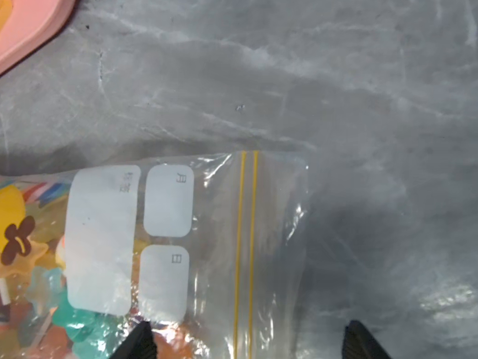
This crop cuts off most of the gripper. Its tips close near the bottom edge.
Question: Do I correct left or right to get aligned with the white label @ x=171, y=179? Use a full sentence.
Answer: In this image, the white label @ x=171, y=179 sits on the gripper's left.

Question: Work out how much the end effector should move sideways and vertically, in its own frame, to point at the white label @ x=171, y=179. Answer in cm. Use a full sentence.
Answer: The alignment correction needed for the white label @ x=171, y=179 in the tool frame is 3.4 cm to the left and 2.3 cm up.

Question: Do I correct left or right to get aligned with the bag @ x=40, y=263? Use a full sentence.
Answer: In this image, the bag @ x=40, y=263 sits on the gripper's left.

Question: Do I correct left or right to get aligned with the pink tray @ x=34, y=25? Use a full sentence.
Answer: In this image, the pink tray @ x=34, y=25 sits on the gripper's left.

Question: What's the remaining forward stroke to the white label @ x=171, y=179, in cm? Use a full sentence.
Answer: Counting only the direction the gripper points, the white label @ x=171, y=179 is ahead of the jaw tips by 5.2 cm.

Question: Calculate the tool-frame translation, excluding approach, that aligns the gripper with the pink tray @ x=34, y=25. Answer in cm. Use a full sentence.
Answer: In the gripper's frame, pointing the fingers straight at the pink tray @ x=34, y=25 calls for a shift of 11.9 cm to the left and 7.5 cm up.

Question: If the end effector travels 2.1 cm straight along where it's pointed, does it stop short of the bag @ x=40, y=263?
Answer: yes

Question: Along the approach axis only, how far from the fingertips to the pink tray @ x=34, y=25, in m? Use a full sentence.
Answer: In the pointing direction, the distance still to close between the jaws and the pink tray @ x=34, y=25 is 0.119 m.

